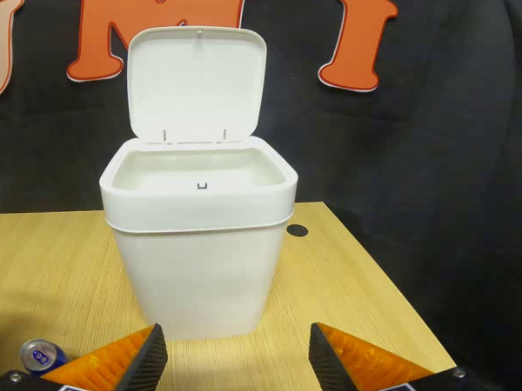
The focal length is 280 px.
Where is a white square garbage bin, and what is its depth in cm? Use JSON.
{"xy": [184, 206], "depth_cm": 24.2}
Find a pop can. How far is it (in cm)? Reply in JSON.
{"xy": [41, 354], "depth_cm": 22.4}
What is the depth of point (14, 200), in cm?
57.7
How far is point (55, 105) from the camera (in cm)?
44.6
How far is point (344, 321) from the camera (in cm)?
42.0
